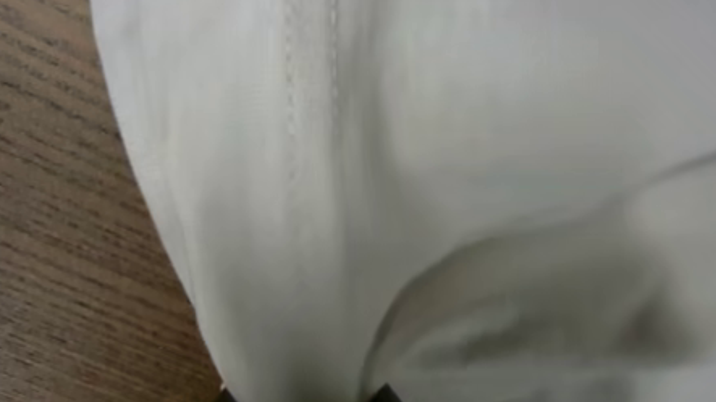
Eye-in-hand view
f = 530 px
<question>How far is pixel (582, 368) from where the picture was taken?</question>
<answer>Looking through the camera, pixel (582, 368) is about 10.7 centimetres away.</answer>
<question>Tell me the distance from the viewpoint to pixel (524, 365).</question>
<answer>Pixel (524, 365) has a depth from the camera of 10.4 centimetres.</answer>
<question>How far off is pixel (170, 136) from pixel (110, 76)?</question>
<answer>Measured point to point, pixel (110, 76) and pixel (170, 136) are 1.4 centimetres apart.</answer>
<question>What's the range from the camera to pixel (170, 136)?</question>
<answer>Seen from the camera, pixel (170, 136) lies at a depth of 9.0 centimetres.</answer>
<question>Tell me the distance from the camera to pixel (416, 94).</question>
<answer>From the viewpoint of this photo, pixel (416, 94) is 9.6 centimetres away.</answer>
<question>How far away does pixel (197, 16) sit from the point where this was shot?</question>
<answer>The depth at pixel (197, 16) is 8.9 centimetres.</answer>
